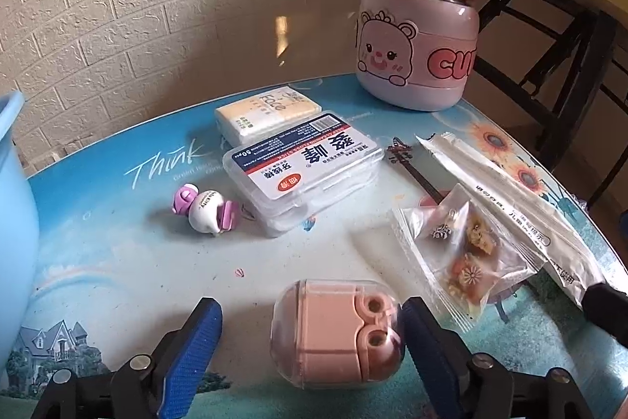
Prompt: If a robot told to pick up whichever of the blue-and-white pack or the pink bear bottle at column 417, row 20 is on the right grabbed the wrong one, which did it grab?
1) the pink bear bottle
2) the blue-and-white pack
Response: 2) the blue-and-white pack

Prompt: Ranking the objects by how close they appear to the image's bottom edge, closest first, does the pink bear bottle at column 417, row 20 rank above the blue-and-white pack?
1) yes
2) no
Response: 2) no

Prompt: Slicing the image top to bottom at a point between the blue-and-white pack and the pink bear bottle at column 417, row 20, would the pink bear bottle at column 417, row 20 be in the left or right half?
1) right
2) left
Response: 1) right

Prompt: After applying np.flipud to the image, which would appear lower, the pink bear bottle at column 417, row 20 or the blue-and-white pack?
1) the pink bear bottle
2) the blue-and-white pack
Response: 1) the pink bear bottle

